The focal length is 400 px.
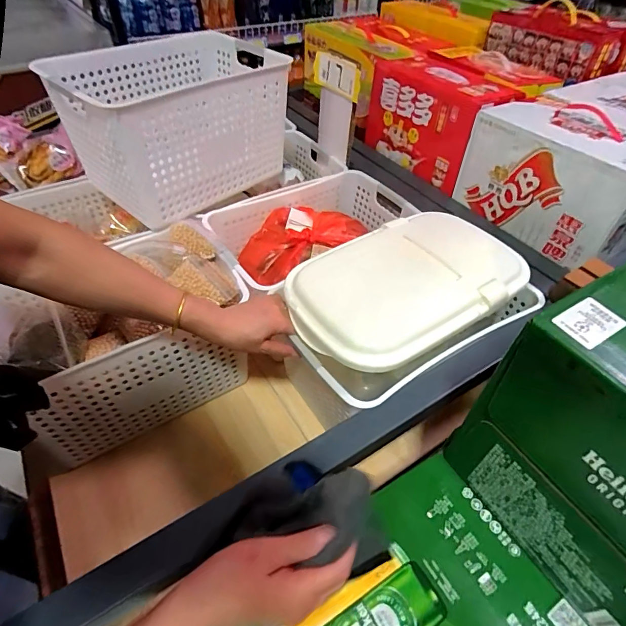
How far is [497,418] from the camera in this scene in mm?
348

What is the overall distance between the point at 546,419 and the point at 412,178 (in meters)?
0.64

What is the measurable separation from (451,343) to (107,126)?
1.798ft

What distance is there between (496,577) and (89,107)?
729 millimetres

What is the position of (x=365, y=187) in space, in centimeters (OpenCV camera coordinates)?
(11.2, -26.5, 83.8)

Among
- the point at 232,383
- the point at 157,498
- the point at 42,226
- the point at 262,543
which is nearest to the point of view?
the point at 262,543

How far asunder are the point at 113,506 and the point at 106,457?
8.2cm

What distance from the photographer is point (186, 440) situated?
65.3cm

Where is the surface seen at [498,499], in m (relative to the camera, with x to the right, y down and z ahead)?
(0.182, 0.183, 0.391)

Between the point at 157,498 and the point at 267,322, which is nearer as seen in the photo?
the point at 267,322

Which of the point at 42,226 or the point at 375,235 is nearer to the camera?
the point at 42,226

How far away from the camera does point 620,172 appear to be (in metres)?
0.53

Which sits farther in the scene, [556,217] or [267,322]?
[556,217]

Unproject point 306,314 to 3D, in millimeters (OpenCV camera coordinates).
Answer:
(-8, 2, 498)

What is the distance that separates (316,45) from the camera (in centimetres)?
103.6

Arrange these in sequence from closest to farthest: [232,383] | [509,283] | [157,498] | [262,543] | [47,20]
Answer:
[262,543]
[509,283]
[157,498]
[232,383]
[47,20]

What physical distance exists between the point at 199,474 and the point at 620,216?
2.364ft

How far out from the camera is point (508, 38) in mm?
917

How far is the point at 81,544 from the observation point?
21.27 inches

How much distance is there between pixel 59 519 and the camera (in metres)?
0.56

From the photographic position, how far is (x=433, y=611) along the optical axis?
0.35 m

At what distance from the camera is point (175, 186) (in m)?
0.64

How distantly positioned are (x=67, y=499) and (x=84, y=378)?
0.715ft
